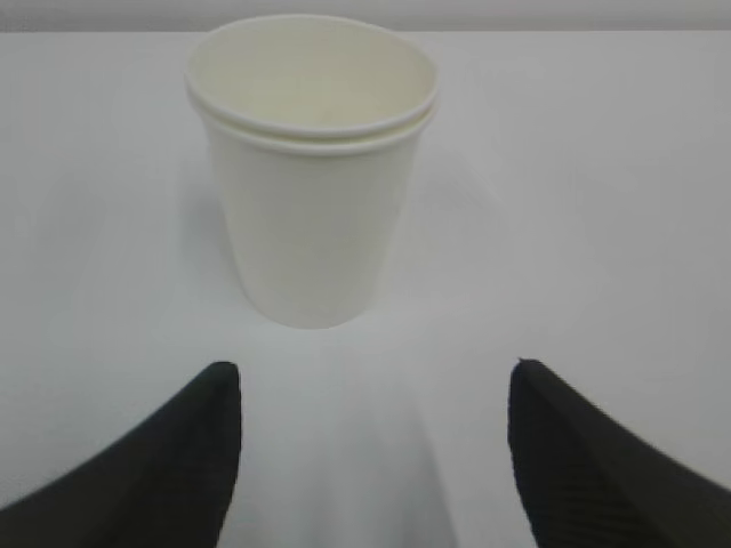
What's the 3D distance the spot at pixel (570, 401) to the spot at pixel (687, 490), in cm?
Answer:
2.7 cm
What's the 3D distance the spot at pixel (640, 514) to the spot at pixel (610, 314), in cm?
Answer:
16.1 cm
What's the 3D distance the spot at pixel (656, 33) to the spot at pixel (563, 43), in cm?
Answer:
8.9 cm
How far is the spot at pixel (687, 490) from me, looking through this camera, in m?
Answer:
0.072 m
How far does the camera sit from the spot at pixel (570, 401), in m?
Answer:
0.097 m
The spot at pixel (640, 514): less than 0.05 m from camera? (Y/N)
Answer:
N
